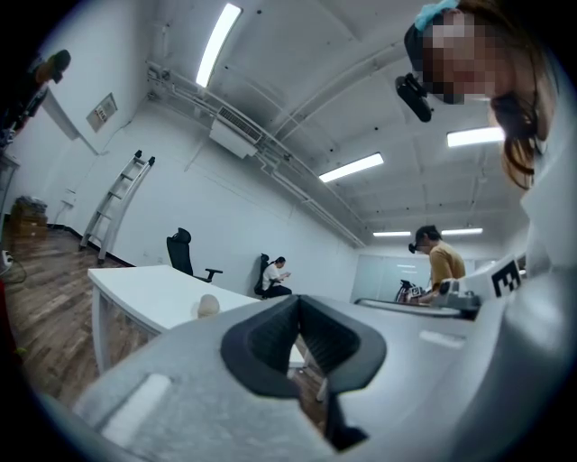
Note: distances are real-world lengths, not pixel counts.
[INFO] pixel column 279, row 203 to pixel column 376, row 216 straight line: 3312 millimeters
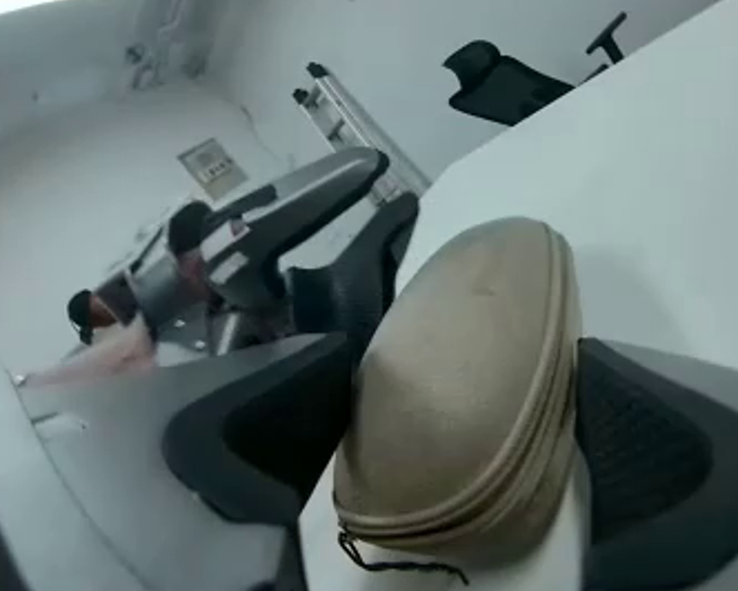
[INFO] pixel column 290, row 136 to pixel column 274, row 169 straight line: 371 millimeters
